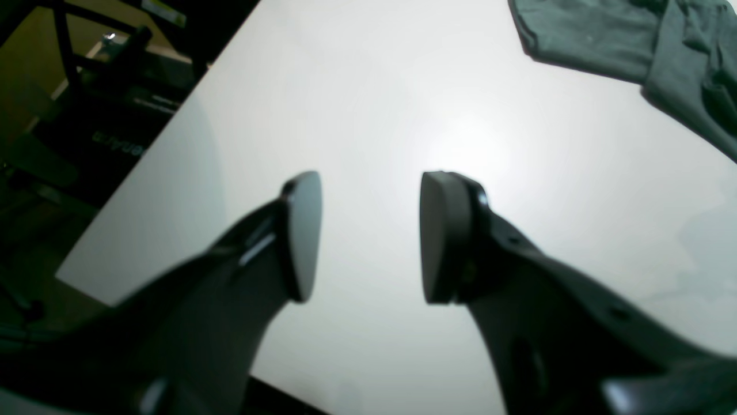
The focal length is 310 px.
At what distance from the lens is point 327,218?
250 mm

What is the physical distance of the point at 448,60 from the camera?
0.308 meters

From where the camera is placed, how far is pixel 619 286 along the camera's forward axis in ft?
0.691

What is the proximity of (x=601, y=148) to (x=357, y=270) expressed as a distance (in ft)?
0.725

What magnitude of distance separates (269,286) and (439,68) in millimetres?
285

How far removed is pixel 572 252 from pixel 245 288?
0.227 meters

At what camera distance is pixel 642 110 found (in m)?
0.266

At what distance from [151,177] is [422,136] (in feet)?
0.807

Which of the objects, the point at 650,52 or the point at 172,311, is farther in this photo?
the point at 650,52

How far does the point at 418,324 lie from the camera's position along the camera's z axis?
0.692ft

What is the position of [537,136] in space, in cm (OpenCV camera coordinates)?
(13.8, -6.3, 26.5)

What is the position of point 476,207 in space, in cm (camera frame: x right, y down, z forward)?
(2.9, -0.1, 9.0)

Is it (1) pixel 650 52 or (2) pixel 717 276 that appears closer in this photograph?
(2) pixel 717 276

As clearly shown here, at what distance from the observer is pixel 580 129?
0.865 ft

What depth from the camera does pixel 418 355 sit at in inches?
7.98

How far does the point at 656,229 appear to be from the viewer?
8.82 inches

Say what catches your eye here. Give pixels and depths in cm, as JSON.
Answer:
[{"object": "t-shirt", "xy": [634, 40], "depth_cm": 29.3}]

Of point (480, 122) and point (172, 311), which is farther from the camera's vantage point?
point (480, 122)
